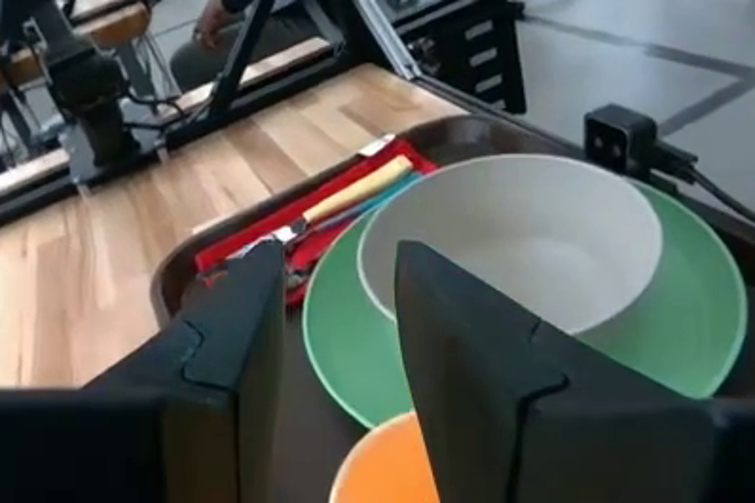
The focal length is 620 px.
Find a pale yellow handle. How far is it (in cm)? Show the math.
Position in the image: (395, 169)
Endpoints: (305, 222), (410, 161)
Size in the image = √((410 − 305)² + (222 − 161)²) = 121 px
True size ≈ 11.4 cm
Distance = focal length × true size / size in the image = 620 × 11.4 / 121 = 58.4 cm
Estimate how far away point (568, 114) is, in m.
2.10
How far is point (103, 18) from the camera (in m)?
1.74
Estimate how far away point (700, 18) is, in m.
2.38
